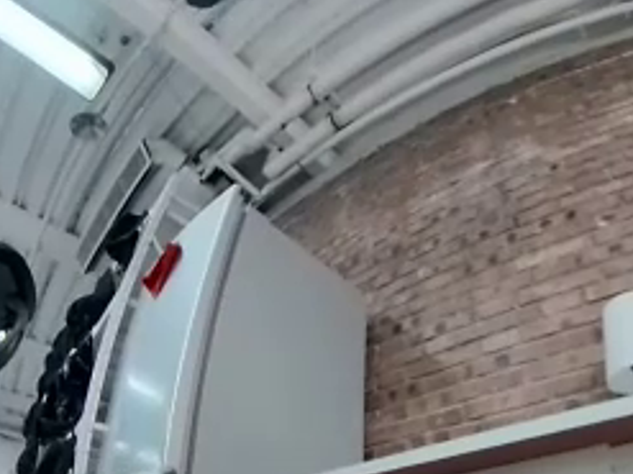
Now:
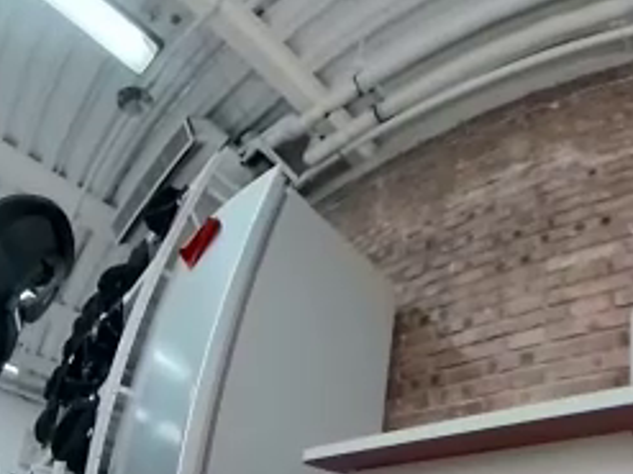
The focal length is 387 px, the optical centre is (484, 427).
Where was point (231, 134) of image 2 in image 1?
[189, 153]
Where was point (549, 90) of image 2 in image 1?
[507, 86]
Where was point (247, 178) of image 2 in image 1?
[207, 198]
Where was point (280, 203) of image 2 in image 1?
[239, 225]
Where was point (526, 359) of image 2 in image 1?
[501, 362]
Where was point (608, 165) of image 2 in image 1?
[570, 158]
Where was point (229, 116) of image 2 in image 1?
[185, 135]
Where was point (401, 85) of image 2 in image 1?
[356, 91]
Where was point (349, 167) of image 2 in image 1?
[310, 178]
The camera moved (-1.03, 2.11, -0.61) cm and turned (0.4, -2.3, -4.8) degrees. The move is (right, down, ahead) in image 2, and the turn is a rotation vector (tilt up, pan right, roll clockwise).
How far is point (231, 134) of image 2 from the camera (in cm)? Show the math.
Same point in image 1: (189, 153)
Lens distortion: too large to triangulate
Estimated depth ≈ 176.9 cm
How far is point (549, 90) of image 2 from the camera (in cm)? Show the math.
Same point in image 1: (507, 86)
Lens distortion: too large to triangulate
Estimated depth ≈ 139.9 cm
